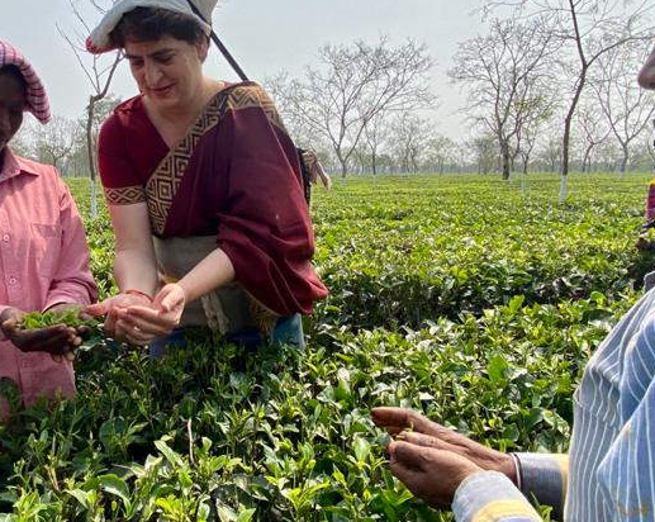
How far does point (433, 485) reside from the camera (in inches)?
45.8

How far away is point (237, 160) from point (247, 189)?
0.10 m

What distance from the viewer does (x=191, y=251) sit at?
7.08ft

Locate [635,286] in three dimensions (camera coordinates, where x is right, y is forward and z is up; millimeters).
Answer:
(2298, 5033, -182)

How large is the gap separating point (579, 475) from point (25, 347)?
143 centimetres

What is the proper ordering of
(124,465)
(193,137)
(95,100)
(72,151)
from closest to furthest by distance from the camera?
(124,465), (193,137), (95,100), (72,151)

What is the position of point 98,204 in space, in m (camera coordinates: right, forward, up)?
(-5.28, 14.11, 1.30)

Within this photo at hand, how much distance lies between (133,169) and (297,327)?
842 millimetres

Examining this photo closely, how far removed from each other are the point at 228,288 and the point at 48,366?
66 cm

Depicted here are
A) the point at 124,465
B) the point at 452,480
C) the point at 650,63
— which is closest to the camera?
the point at 650,63

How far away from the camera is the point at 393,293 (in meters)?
4.42

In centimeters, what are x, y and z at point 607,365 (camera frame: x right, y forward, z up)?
(37, 89, -14)

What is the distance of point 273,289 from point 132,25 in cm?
92

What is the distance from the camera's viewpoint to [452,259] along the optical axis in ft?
16.1

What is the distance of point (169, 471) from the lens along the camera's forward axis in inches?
58.4

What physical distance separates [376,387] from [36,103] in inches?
57.8

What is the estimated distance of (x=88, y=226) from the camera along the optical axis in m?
9.31

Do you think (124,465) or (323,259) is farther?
(323,259)

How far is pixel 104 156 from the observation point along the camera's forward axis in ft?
6.88

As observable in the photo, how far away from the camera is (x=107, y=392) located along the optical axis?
2.04 m

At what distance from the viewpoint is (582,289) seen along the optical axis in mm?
5070
